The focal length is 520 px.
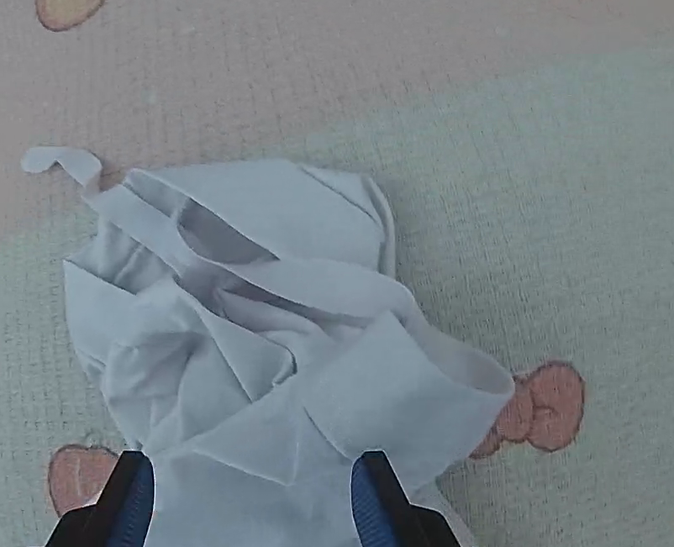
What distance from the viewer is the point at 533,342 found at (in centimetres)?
18.9

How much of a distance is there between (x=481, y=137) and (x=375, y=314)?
9.6 centimetres

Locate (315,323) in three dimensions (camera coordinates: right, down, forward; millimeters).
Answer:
(-7, 17, 179)

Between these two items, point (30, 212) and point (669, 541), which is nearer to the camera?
point (669, 541)

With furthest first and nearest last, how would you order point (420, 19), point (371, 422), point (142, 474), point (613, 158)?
point (420, 19) > point (613, 158) > point (371, 422) > point (142, 474)

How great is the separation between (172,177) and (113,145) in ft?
0.271

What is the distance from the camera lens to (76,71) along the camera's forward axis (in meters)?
0.282

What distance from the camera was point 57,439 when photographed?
0.752 ft

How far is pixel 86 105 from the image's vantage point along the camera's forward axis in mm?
274

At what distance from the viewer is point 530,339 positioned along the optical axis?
0.622 feet

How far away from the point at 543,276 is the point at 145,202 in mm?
171

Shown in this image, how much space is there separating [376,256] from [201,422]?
0.292 feet

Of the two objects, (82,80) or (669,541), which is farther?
(82,80)

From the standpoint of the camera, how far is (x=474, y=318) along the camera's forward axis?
0.197 metres

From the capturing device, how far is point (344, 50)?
0.238 metres

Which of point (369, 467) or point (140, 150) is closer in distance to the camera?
point (369, 467)

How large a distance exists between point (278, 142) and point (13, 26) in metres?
0.253

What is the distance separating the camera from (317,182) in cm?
20.2

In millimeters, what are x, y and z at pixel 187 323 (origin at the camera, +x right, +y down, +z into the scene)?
(-51, 17, 174)

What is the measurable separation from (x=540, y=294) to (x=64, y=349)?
0.227m

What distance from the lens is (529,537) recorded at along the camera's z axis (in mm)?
171

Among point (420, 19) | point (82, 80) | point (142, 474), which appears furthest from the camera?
point (82, 80)

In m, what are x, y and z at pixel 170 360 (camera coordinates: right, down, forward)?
(-0.062, 0.032, 0.184)
